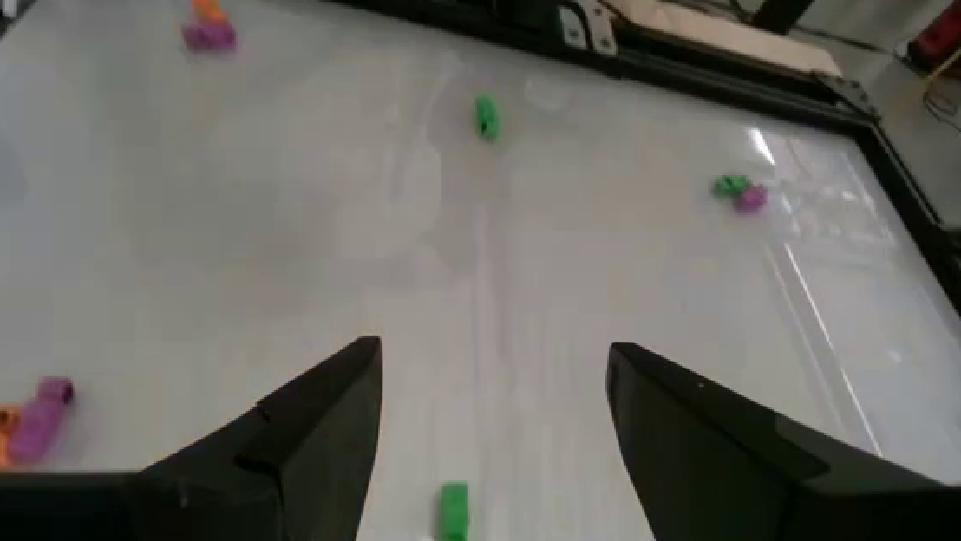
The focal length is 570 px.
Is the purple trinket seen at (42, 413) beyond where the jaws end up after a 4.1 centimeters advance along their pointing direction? Yes
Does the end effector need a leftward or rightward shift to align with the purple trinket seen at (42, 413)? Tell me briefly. It's left for the purple trinket seen at (42, 413).
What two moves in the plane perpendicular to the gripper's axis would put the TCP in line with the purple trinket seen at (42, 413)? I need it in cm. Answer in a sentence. The gripper should go 17.5 centimeters to the left and 7.9 centimeters down.
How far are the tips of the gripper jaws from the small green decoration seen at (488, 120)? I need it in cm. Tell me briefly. About 33.5 centimeters straight-line.
